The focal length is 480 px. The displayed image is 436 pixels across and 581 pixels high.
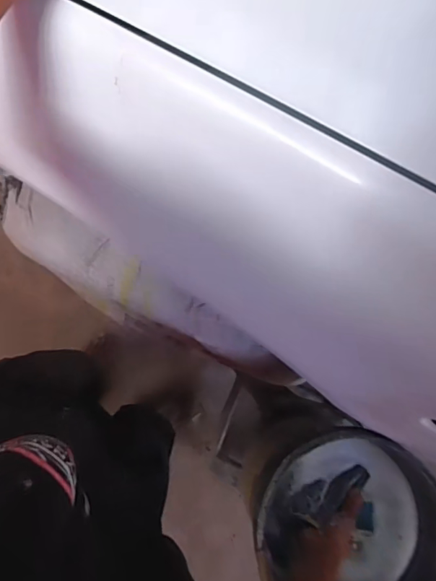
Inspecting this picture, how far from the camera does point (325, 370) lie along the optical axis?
576mm

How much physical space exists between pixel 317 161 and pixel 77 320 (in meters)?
1.32

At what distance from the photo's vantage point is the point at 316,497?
0.84 m

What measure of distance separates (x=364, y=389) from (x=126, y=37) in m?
0.45

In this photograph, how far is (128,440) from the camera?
0.75 metres

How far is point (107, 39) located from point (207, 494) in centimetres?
136.2

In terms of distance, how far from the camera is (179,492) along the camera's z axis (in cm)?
146.8

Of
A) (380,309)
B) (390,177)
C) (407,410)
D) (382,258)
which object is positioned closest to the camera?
(390,177)

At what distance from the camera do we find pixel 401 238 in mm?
363

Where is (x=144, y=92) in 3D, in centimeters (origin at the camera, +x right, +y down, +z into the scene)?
(-6.4, -17.3, 39.3)

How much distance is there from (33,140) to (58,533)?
43.2cm

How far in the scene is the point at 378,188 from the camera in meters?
0.35

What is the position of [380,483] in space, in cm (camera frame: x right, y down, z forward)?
(27.6, 32.7, 89.0)

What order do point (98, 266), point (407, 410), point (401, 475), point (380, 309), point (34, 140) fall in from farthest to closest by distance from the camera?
1. point (401, 475)
2. point (98, 266)
3. point (407, 410)
4. point (34, 140)
5. point (380, 309)

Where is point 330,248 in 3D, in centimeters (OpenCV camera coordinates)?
(9.3, -3.6, 40.3)

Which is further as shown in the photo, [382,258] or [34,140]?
[34,140]

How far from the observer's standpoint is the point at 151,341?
1496 millimetres

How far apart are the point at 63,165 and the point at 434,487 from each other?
72.2 cm

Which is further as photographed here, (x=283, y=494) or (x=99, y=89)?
(x=283, y=494)

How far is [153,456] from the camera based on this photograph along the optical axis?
30.82 inches

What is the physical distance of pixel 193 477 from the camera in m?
1.48

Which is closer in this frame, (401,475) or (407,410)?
(407,410)

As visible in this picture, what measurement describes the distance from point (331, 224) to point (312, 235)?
0.071 ft
